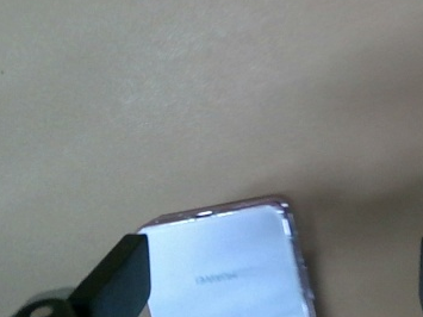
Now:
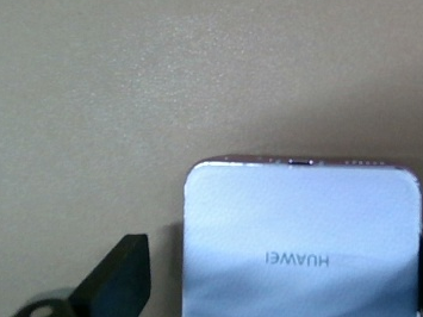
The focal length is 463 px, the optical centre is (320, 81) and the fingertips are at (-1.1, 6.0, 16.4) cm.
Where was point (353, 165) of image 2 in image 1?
[238, 208]
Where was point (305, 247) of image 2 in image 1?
[220, 270]
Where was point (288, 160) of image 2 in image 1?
[197, 214]
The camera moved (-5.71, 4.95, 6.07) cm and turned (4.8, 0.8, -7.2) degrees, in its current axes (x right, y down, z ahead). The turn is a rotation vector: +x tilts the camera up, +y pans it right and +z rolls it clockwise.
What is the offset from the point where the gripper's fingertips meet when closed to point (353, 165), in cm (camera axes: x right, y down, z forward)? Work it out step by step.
In image 1: (238, 208)
Lens distortion: small
With the camera's turn undone = (238, 208) rotated by (-4.8, -0.8, 7.2) degrees = (211, 239)
Shift in x = 211 - 353 = -142 px
Pixels from centre = 211 - 320 = -109 px
Depth = (focal length * move right - pixels from centre * move ahead) / shift = (463 * (-5.71) - (-109) * 6.07) / (-142) = (-2643.73 - (-661.63)) / (-142) = -1982.1 / (-142) = 14.0 cm
Right of the camera = (x - centre x) * depth / focal length = (353 - 320) * 14.0 / 463 = 1.0 cm
Down from the camera = (y - centre y) * depth / focal length = (165 - 81) * 14.0 / 463 = 2.5 cm
Offset = (right, down, depth) - fingertips = (1.0, 2.5, 14.0) - (-1.1, 6.0, 16.4) = (2.1, -3.5, -2.4) cm
Between the fingers? no
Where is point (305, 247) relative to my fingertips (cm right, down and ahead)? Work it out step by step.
In image 1: (220, 270)
Lens distortion: small
With the camera's turn undone = (220, 270) rotated by (-4.8, -0.8, 7.2) degrees = (183, 302)
Shift in x = 183 - 305 = -122 px
Pixels from centre = 183 - 320 = -137 px
Depth = (focal length * move right - pixels from centre * move ahead) / shift = (463 * (-5.71) - (-137) * 6.07) / (-122) = (-2643.73 - (-831.59)) / (-122) = -1812.14 / (-122) = 14.9 cm
Right of the camera = (x - centre x) * depth / focal length = (305 - 320) * 14.9 / 463 = -0.5 cm
Down from the camera = (y - centre y) * depth / focal length = (247 - 81) * 14.9 / 463 = 5.3 cm
Offset = (right, down, depth) - fingertips = (-0.5, 5.3, 14.9) - (-1.1, 6.0, 16.4) = (0.6, -0.7, -1.5) cm
Between the fingers? yes
